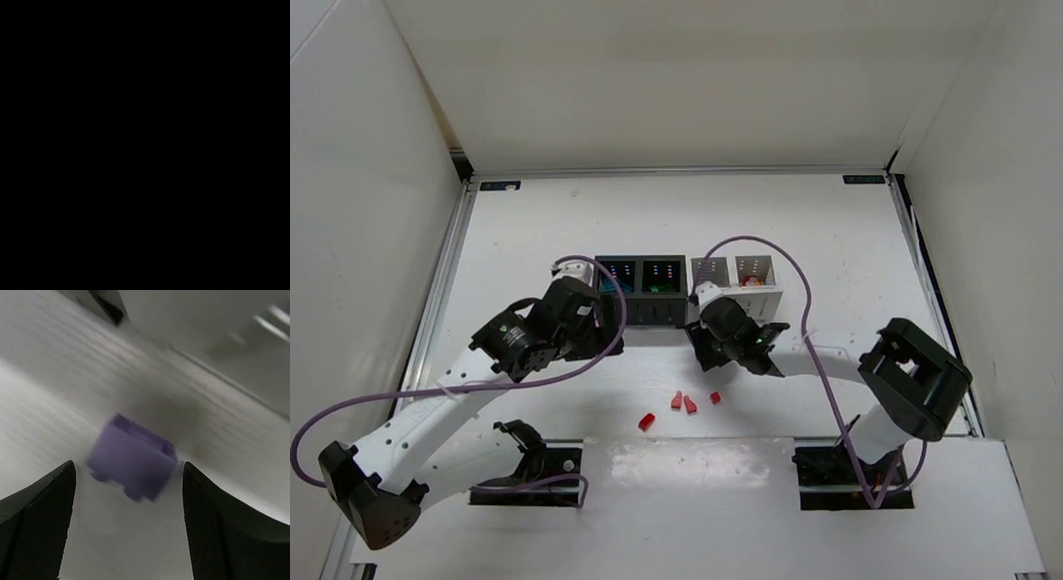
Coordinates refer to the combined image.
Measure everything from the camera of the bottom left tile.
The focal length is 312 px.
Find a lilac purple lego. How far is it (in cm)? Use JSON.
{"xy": [131, 458], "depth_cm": 11.7}
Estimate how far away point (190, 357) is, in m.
0.14
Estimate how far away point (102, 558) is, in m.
0.16
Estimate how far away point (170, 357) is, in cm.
14.1
